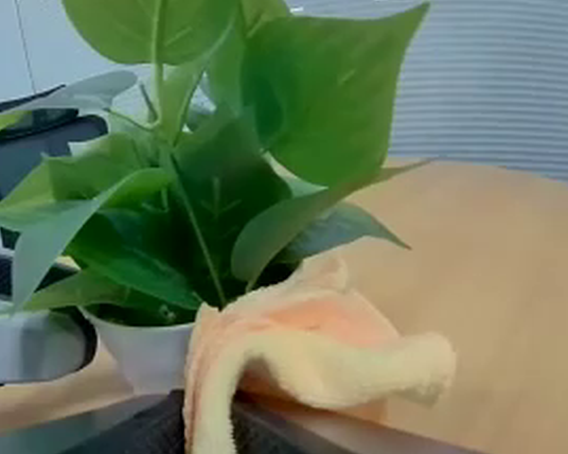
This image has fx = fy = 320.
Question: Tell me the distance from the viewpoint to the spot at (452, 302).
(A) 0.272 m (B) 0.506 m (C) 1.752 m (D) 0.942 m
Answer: A

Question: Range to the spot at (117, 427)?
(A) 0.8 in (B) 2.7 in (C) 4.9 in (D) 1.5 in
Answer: B

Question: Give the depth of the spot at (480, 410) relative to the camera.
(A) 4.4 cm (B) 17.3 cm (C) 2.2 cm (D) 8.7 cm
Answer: B

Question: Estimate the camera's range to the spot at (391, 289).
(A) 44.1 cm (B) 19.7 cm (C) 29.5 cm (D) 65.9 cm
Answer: C

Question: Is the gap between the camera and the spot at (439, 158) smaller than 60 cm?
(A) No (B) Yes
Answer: A

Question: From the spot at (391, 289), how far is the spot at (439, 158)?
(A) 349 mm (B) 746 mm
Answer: B

